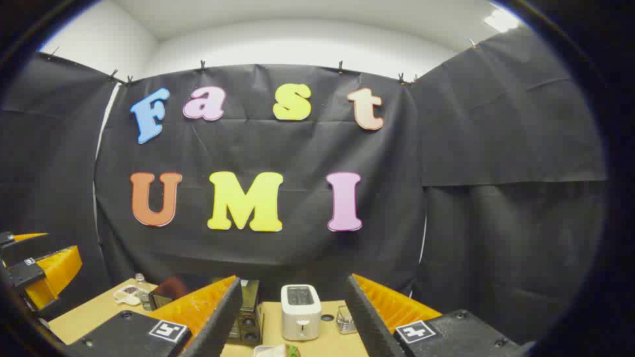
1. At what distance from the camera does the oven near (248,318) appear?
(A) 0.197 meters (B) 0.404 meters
(B) 0.404 meters
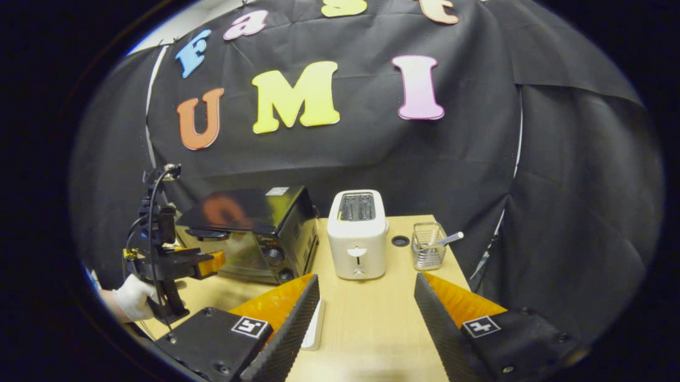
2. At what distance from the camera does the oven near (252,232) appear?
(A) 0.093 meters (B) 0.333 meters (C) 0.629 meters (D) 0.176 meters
(B) 0.333 meters
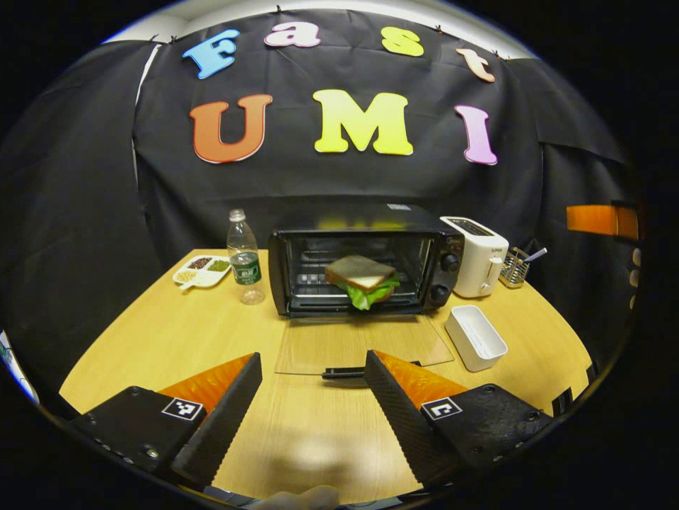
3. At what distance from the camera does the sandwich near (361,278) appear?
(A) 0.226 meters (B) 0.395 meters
(B) 0.395 meters
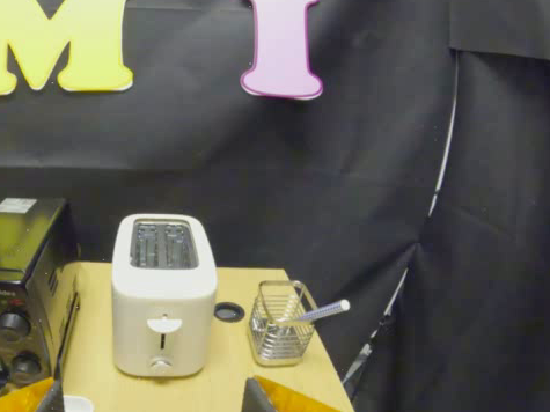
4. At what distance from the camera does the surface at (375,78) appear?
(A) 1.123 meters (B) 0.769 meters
(B) 0.769 meters
